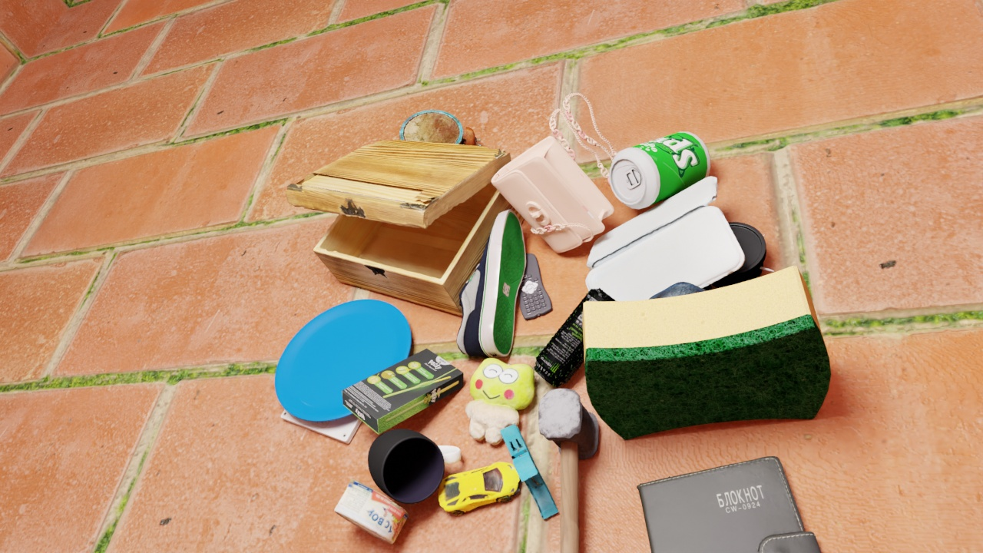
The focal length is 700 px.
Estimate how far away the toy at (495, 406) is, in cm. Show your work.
Edges: (493, 357), (493, 445)
Physical span: about 11.6 cm
Span in pixels = 445 - 357 = 88 px
Distance = focal length * physical span / span in pixels = 700 * 11.6 / 88 = 92.3 cm
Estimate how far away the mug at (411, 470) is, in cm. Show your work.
Edges: (368, 465), (445, 465)
Physical span: about 9.9 cm
Span in pixels = 445 - 368 = 77 px
Distance = focal length * physical span / span in pixels = 700 * 9.9 / 77 = 90.0 cm
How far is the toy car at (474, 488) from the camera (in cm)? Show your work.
Edges: (438, 499), (519, 477)
Physical span: about 10.5 cm
Span in pixels = sqrt((519 - 438)^2 + (499 - 477)^2) = 84 px
Distance = focal length * physical span / span in pixels = 700 * 10.5 / 84 = 87.5 cm
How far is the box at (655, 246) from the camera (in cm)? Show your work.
Edges: (588, 288), (724, 215)
Physical span: about 20.8 cm
Span in pixels = sqrt((724 - 588)^2 + (288 - 215)^2) = 154 px
Distance = focal length * physical span / span in pixels = 700 * 20.8 / 154 = 94.5 cm
